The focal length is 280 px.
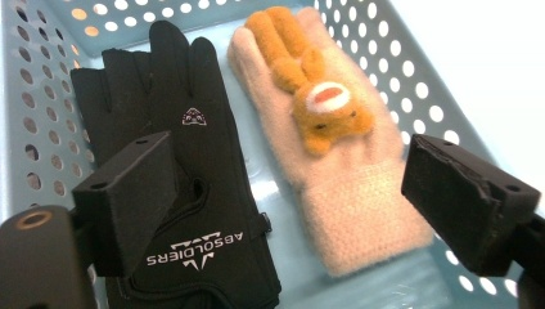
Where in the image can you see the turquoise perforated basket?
(39, 97)

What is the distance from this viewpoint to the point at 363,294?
0.17 metres

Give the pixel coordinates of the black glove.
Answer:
(180,187)

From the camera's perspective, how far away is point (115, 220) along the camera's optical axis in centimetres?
6.7

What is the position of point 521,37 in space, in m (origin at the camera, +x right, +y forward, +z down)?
(0.235, 0.262, -0.110)

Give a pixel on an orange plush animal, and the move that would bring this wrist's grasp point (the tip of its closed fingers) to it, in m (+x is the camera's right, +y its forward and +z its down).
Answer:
[318,83], offset (0.016, 0.046, -0.042)

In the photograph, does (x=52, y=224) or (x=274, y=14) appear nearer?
(x=52, y=224)

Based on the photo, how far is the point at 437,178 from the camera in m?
0.08

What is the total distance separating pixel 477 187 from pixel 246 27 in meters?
0.20

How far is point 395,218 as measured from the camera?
15.3 centimetres

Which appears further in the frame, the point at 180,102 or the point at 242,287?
the point at 180,102

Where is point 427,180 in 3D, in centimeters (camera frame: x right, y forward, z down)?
(4.9, 8.9, 0.8)

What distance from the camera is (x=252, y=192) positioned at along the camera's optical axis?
7.63 inches

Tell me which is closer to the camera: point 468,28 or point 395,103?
point 395,103

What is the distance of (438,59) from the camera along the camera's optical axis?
24.7cm

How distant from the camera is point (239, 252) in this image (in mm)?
154

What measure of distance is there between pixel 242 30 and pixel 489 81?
0.711 ft

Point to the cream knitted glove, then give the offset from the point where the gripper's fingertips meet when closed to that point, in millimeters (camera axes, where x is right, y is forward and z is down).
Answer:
[347,193], offset (32, 43, 20)

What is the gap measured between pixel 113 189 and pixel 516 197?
94 mm

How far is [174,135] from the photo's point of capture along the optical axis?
0.549 ft

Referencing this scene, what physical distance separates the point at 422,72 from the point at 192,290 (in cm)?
16.6
